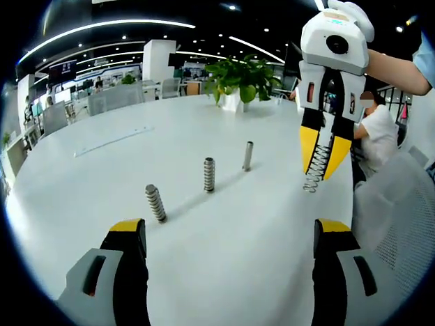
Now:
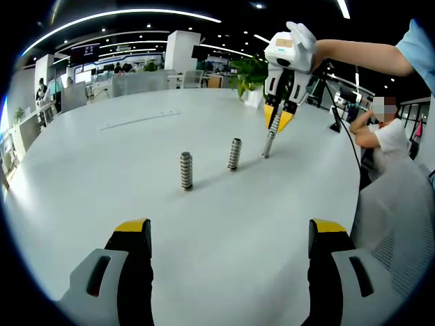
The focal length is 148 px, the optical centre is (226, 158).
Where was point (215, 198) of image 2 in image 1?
[191, 229]
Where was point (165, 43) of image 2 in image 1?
[141, 53]
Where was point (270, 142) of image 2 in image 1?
[250, 152]
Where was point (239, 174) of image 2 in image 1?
[217, 196]
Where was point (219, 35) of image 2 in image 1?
[194, 41]
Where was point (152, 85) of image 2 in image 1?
[130, 98]
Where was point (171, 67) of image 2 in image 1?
[149, 77]
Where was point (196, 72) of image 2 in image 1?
[174, 80]
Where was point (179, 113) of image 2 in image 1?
[153, 128]
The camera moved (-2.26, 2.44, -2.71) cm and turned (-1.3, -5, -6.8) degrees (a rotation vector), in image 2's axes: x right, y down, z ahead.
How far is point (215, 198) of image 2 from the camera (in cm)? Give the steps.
Same point in image 1: (191, 229)
Lens distortion: too large to triangulate
Estimated depth: about 19.6 cm
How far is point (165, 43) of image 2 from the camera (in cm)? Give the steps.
Same point in image 1: (141, 53)
Lens distortion: too large to triangulate
Estimated depth: about 431.2 cm
